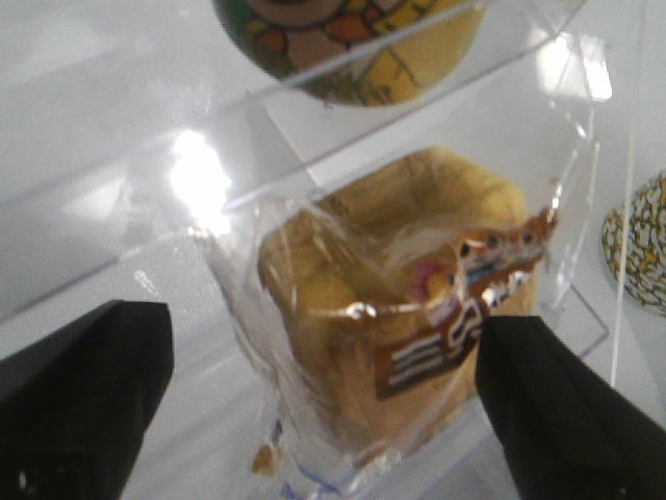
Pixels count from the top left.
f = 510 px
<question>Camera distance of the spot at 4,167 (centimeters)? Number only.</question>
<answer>30.2</answer>
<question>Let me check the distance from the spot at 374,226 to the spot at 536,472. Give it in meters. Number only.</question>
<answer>0.075</answer>
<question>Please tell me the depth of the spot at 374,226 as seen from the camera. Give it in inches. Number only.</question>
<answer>5.5</answer>
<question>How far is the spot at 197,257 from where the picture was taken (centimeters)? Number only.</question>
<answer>30.0</answer>
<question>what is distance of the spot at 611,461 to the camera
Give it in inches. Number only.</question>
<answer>2.7</answer>
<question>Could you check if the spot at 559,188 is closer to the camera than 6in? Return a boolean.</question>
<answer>False</answer>
